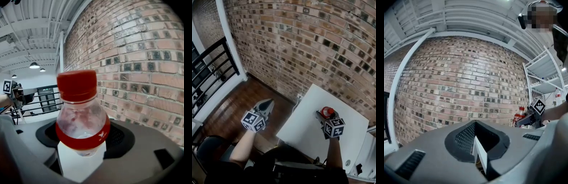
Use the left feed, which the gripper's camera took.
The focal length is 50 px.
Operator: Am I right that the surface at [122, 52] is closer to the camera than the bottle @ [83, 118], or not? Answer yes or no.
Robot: no
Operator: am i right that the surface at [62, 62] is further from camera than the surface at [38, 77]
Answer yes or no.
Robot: no
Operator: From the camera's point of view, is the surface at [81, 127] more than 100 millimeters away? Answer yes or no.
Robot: no
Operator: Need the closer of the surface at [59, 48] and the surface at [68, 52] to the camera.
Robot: the surface at [68, 52]
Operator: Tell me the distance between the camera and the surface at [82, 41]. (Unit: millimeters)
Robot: 585 millimeters
